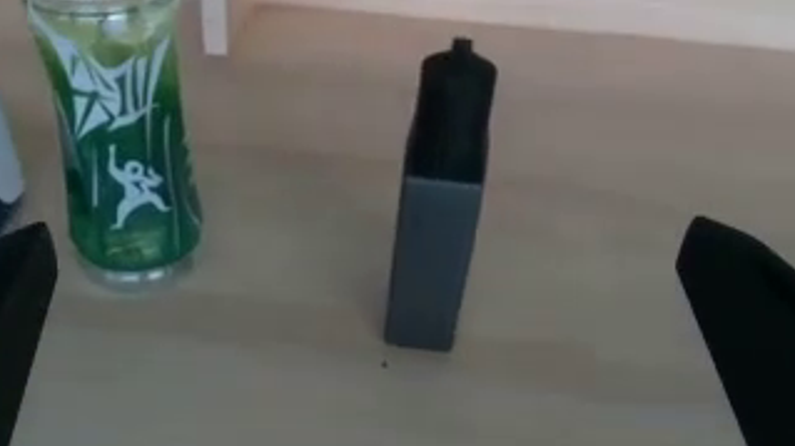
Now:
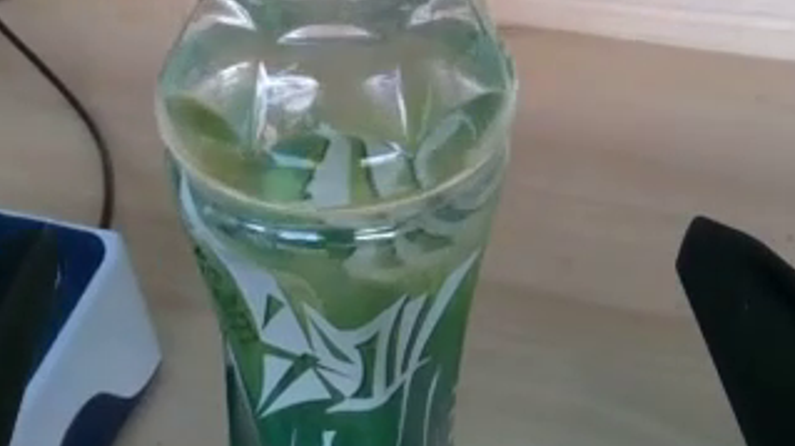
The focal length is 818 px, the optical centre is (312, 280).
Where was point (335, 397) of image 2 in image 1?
[111, 118]
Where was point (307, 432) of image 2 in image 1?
[101, 147]
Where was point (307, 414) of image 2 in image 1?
[99, 134]
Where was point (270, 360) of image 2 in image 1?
[77, 99]
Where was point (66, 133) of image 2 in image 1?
out of view
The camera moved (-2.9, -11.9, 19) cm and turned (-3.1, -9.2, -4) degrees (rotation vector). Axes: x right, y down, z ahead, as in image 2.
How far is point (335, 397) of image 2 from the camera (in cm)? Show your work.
In image 1: (111, 118)
Lens distortion: small
With the camera's turn undone = (111, 118) rotated by (3.1, 9.2, 4) degrees = (257, 67)
Parallax in y = 67 - 397 = -330 px
Pixels from centre = 67 - 280 = -213 px
Depth = (focal length · move down - pixels from centre · move ahead) / parallax = (818 · (-11.9) - (-213) · 19) / (-330) = (-9734.2 - (-4047)) / (-330) = -5687.2 / (-330) = 17.2 cm
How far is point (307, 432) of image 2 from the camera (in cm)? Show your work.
In image 1: (101, 147)
Lens distortion: small
With the camera's turn undone = (101, 147) rotated by (3.1, 9.2, 4) degrees = (246, 96)
Parallax in y = 96 - 432 = -336 px
Pixels from centre = 96 - 280 = -184 px
Depth = (focal length · move down - pixels from centre · move ahead) / parallax = (818 · (-11.9) - (-184) · 19) / (-336) = (-9734.2 - (-3496)) / (-336) = -6238.2 / (-336) = 18.6 cm
